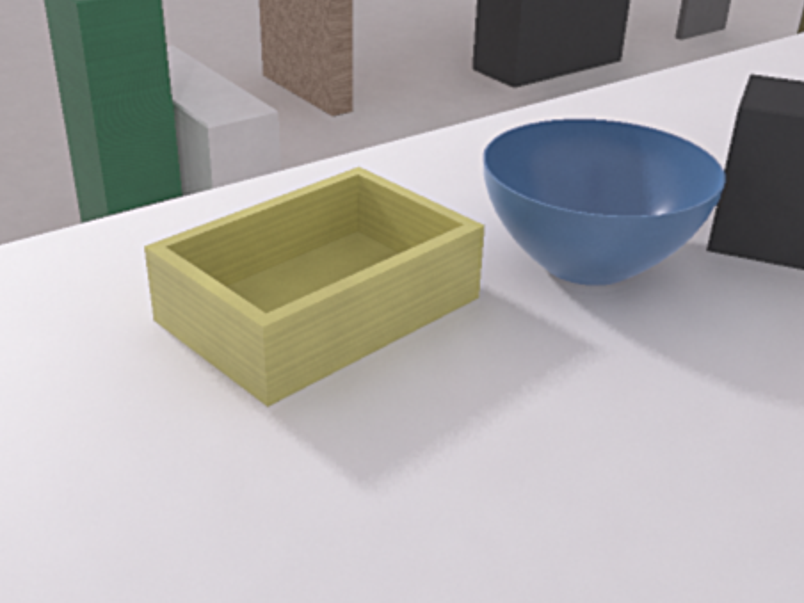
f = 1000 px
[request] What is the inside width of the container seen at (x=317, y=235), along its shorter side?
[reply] 2.4 in.
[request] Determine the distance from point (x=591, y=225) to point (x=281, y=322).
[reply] 4.7 in.
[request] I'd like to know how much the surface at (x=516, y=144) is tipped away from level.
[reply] 78°.
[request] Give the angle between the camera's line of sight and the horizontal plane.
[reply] 32°.
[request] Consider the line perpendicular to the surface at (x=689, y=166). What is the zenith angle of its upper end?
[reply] 75°.
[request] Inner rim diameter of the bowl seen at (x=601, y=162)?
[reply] 3.6 in.
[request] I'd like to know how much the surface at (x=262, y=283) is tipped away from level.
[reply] 1°.
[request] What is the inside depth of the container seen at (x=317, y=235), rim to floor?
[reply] 1.1 in.
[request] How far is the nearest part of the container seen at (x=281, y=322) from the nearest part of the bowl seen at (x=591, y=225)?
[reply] 0.4 in.
